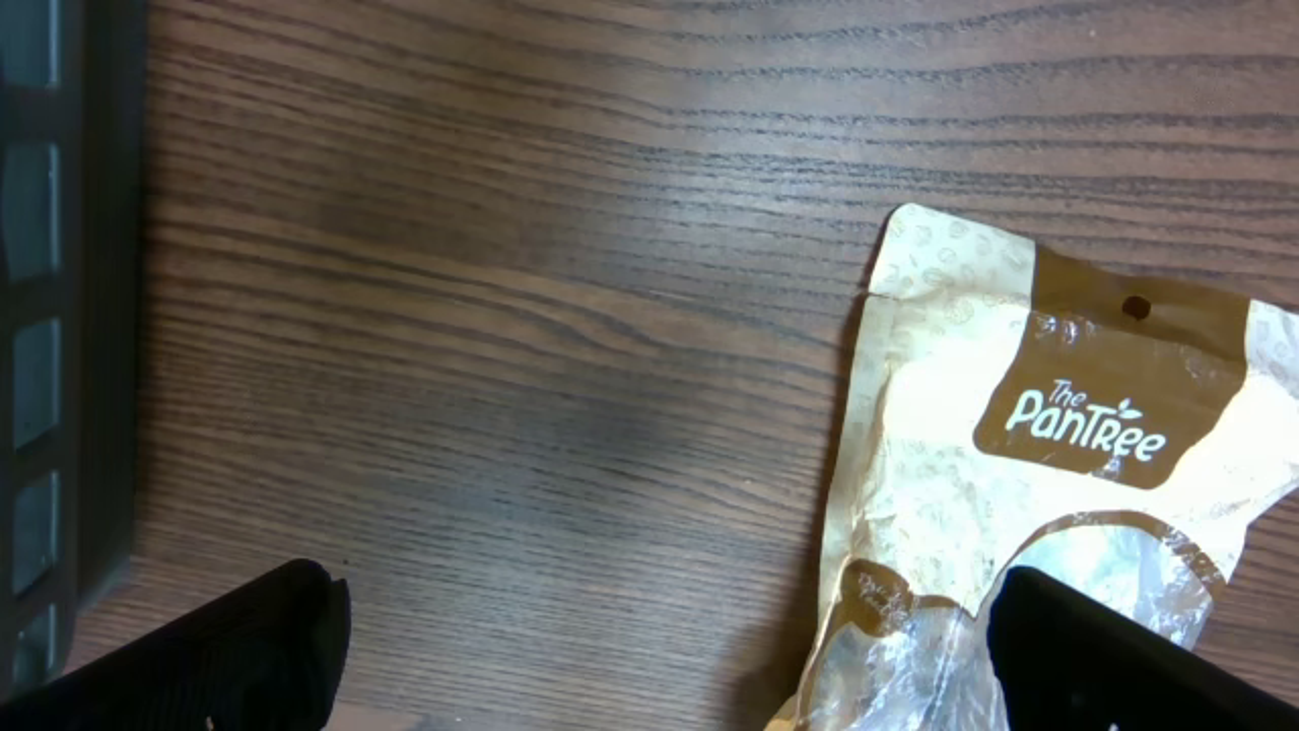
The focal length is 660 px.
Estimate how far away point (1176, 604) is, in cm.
20.7
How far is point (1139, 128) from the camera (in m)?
0.185
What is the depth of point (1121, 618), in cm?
7.6
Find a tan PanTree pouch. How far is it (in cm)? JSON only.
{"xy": [1070, 443], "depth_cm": 19.6}
